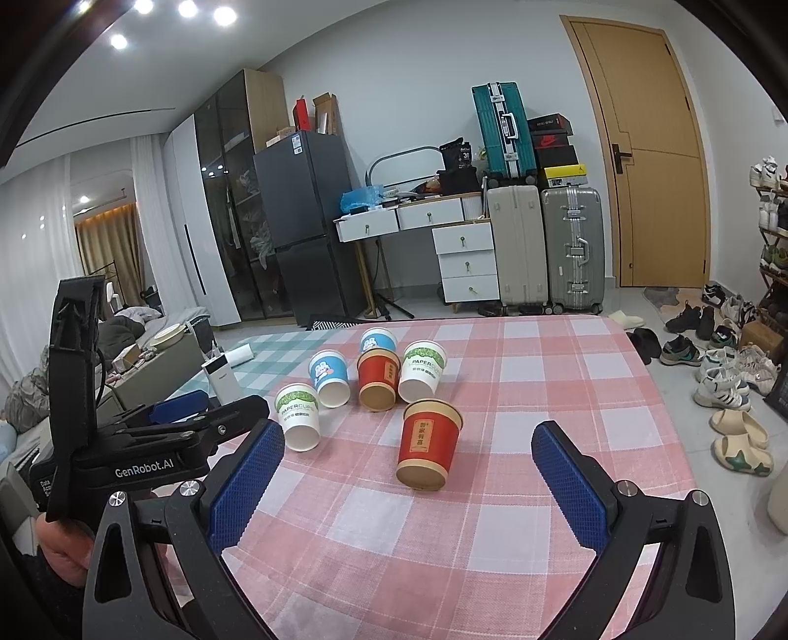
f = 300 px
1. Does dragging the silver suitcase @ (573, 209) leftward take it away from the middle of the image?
no
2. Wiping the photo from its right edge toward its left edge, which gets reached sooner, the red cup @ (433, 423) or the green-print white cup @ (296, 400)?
the red cup
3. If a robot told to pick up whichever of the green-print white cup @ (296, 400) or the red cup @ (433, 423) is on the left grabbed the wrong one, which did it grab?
the red cup
